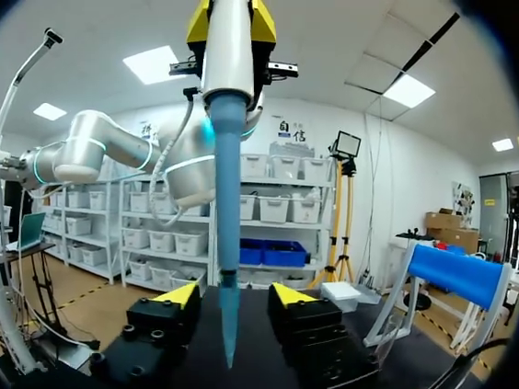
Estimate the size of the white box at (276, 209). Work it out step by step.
True size ≈ 24.8 cm
Opposite edges: (260, 209), (287, 209)
Size in the image = 287 - 260 = 27 px
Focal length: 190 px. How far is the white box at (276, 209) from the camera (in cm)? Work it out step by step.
Depth = focal length · true size / size in the image = 190 · 24.8 / 27 = 174.5 cm
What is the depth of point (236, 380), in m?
0.270
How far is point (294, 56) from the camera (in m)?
1.409
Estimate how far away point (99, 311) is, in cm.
140.5
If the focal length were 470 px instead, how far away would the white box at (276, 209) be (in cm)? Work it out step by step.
Depth = focal length · true size / size in the image = 470 · 24.8 / 27 = 431.7 cm
